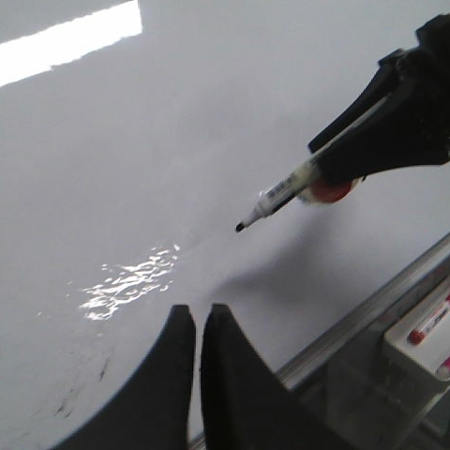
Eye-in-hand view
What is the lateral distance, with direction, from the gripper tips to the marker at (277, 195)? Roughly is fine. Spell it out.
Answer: Right fifty-five millimetres
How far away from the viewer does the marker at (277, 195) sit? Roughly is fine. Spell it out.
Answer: Three hundred three millimetres
